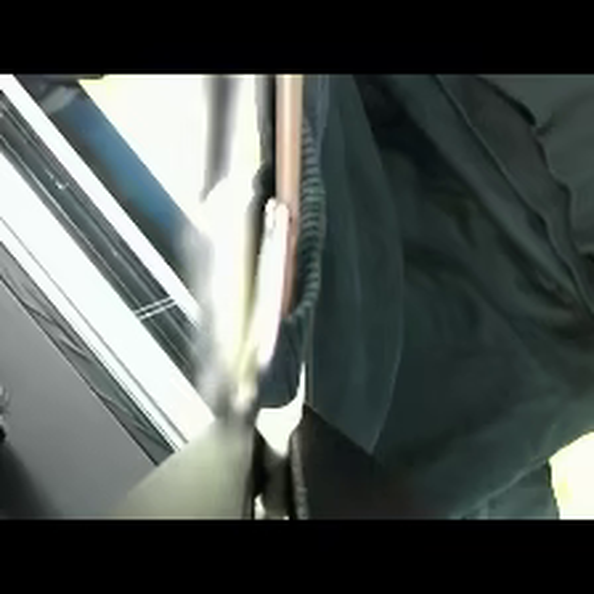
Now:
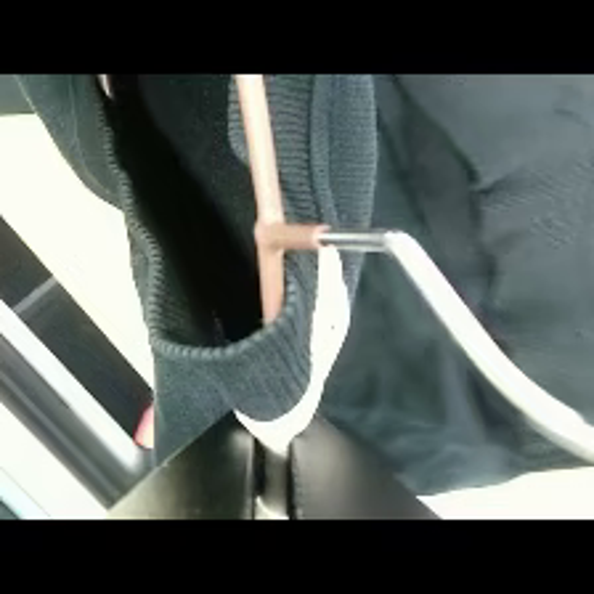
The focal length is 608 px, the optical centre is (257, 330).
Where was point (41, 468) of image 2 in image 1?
[151, 364]
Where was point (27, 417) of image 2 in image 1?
[142, 317]
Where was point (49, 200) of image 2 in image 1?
[166, 124]
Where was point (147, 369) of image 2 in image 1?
[241, 271]
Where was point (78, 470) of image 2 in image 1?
[181, 368]
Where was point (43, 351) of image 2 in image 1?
[157, 256]
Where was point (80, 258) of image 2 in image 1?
[189, 172]
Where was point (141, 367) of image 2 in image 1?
[236, 269]
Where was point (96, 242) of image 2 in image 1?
[202, 158]
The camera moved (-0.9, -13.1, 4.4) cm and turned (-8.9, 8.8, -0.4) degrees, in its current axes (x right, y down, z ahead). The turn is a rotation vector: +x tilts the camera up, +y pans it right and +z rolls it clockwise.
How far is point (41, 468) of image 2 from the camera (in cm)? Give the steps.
Same point in image 1: (151, 364)
Lens distortion: small
With the camera's turn undone = (151, 364) rotated by (8.9, -8.8, 0.4) degrees = (51, 267)
Parallax in y = 267 - 468 = -201 px
Pixels from centre = 267 - 330 = -63 px
Depth = (focal length * move down - pixels from centre * move ahead) / parallax = (608 * (-13.1) - (-63) * 4.4) / (-201) = (-7964.8 - (-277.2)) / (-201) = -7687.6 / (-201) = 38.2 cm
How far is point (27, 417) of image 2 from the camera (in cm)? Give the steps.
Same point in image 1: (142, 317)
Lens distortion: small
With the camera's turn undone = (142, 317) rotated by (8.9, -8.8, 0.4) degrees = (39, 217)
Parallax in y = 217 - 417 = -200 px
Pixels from centre = 217 - 330 = -113 px
Depth = (focal length * move down - pixels from centre * move ahead) / parallax = (608 * (-13.1) - (-113) * 4.4) / (-200) = (-7964.8 - (-497.2)) / (-200) = -7467.6 / (-200) = 37.3 cm
